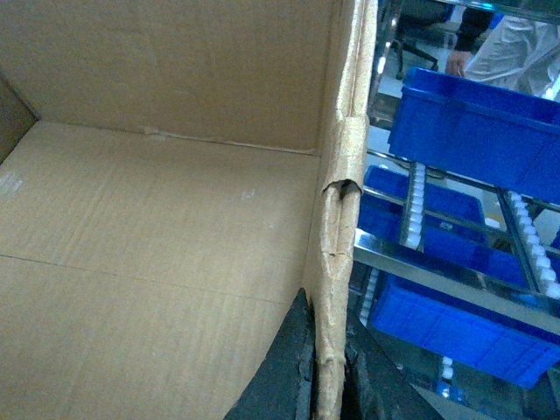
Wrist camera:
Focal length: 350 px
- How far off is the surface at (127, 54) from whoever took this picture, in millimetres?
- 263 millimetres
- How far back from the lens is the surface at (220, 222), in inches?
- 11.6 inches
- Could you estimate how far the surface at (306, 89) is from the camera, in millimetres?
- 265 millimetres
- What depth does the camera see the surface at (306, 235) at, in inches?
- 11.2 inches
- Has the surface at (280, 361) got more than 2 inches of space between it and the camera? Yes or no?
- yes
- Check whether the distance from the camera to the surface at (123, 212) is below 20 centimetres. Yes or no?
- no
